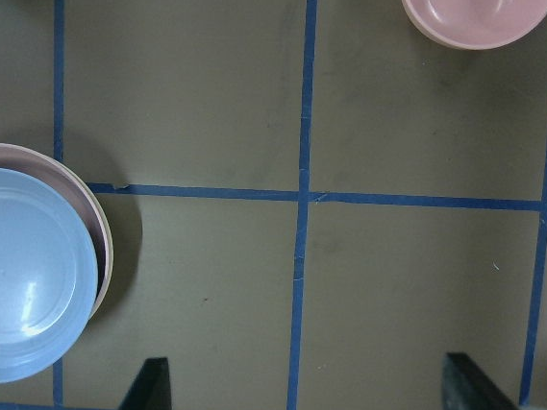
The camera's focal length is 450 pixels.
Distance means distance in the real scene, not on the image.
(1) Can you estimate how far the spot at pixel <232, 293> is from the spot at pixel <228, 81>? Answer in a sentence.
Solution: The 3D distance between the spot at pixel <228, 81> and the spot at pixel <232, 293> comes to 8.3 in.
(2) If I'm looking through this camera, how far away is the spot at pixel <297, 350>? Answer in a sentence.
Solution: The picture puts the spot at pixel <297, 350> at a depth of 17.9 in.
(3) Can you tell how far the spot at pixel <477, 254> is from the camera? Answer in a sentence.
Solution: The z-distance from the camera to the spot at pixel <477, 254> is 17.6 in.
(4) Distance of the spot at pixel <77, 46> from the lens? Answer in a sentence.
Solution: The spot at pixel <77, 46> is at a depth of 17.2 in.
